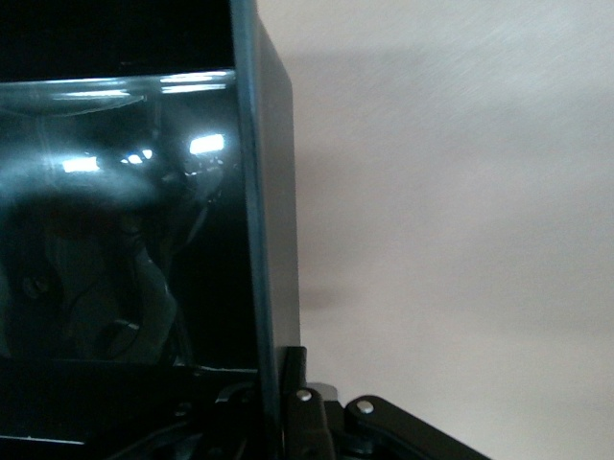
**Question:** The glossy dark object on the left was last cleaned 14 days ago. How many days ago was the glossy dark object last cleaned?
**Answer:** It was last cleaned 14 days ago.

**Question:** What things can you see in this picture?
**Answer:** A glossy black box-like object, black gripper parts, a pale surface

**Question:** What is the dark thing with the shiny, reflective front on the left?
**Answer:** A black box-like object

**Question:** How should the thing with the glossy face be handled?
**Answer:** Hold it by its edges to avoid smudges or scratches

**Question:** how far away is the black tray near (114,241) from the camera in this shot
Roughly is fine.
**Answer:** About 8 in.

